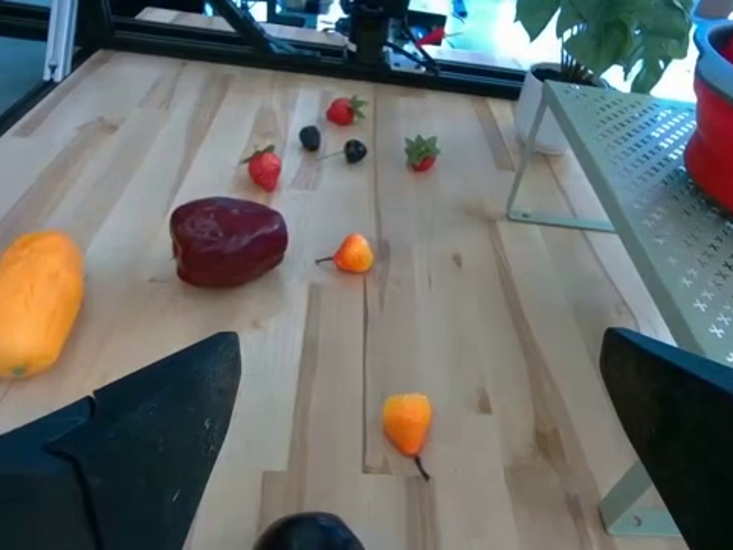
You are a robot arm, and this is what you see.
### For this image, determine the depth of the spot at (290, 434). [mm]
305 mm.

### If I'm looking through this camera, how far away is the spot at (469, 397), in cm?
33.9 cm.

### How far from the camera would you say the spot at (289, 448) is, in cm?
29.9 cm.

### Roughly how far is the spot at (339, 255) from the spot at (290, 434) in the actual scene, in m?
0.154 m.

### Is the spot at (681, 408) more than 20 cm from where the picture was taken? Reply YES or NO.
NO.

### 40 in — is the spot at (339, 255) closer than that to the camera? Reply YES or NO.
YES.

